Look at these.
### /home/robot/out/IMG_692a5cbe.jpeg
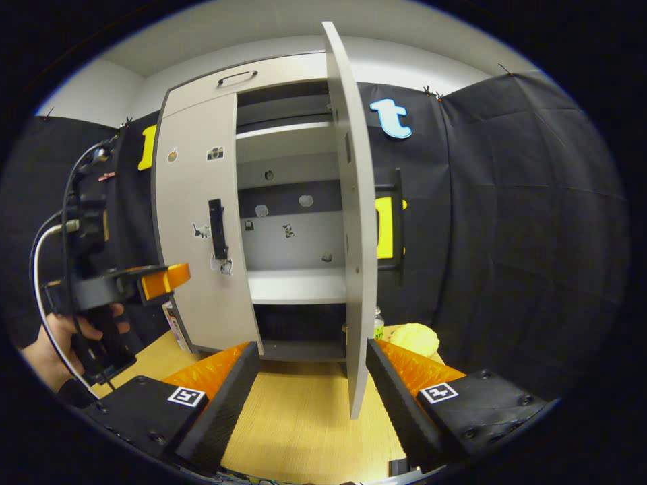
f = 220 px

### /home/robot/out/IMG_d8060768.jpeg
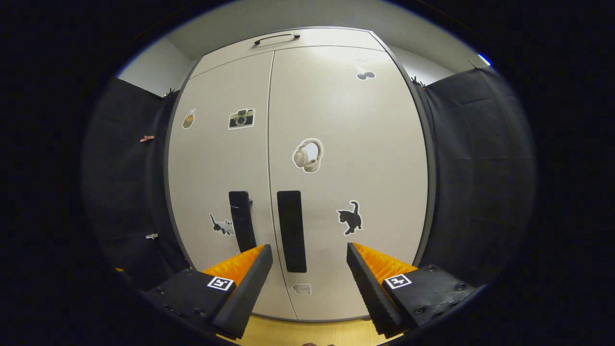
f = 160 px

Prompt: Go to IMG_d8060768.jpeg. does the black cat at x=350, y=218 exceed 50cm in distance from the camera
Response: No

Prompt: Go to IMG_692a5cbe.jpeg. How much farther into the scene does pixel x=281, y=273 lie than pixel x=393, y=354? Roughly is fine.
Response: 57cm

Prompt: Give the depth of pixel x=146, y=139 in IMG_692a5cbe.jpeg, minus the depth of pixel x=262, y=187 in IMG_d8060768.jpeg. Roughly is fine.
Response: 50cm

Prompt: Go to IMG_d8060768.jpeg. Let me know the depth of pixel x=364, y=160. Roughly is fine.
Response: 21cm

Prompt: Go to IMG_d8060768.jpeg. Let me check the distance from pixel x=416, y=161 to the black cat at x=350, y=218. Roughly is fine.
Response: 15cm

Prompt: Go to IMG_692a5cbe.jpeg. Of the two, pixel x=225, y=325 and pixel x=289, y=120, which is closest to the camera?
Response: Pixel x=225, y=325

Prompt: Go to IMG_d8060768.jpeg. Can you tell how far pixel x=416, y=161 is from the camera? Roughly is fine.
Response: 20cm

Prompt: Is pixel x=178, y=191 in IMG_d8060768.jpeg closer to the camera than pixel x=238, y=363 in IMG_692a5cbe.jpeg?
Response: No

